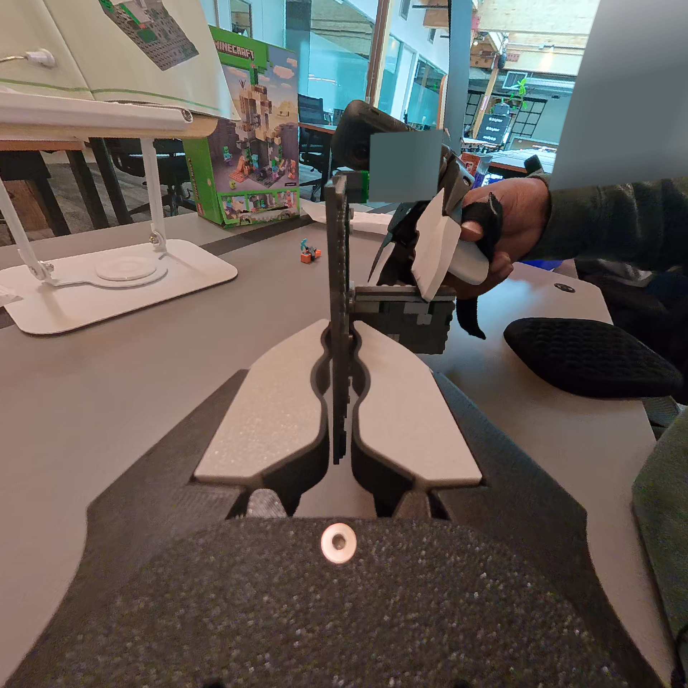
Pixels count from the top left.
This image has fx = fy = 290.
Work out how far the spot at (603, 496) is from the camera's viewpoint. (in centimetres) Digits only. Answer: 21.4
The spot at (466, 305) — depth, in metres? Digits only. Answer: 0.259
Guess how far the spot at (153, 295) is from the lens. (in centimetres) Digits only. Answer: 33.4
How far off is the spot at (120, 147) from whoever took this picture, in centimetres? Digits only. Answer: 187.6
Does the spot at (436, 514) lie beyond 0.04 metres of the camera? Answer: yes
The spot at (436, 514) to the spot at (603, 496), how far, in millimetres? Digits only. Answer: 245
